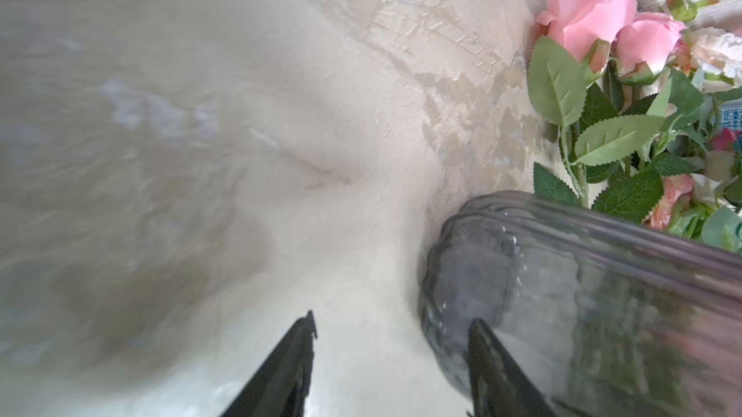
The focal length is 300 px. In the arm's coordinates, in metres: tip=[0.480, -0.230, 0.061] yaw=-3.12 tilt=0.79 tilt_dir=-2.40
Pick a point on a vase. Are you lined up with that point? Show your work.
Vase: at (667, 337)
Spot straight below the gripper: (330, 296)
Gap right in the image: about 0.056 m
Gap up in the image: about 0.006 m (as if seen from straight overhead; perspective puts the point's pixel below the landing spot)
Image right, in the arm's axes = (cos(yaw), sin(yaw)) = (cos(-3.12), sin(-3.12)) = (-1.000, -0.022)
Image up, in the arm's axes = (-sin(yaw), cos(yaw)) = (0.022, -1.000)
Move = gap right * image right + gap up * image up = 0.056 * (-1.000, -0.022) + 0.006 * (0.022, -1.000) = (-0.056, -0.007) m
Target = tip + move = (0.480, -0.230) + (-0.056, -0.007) = (0.424, -0.237) m
Length of the move = sqrt((-0.056)^2 + (-0.007)^2) = 0.056 m
Lined up (within 0.02 m)? 0.056 >= 0.02, so no
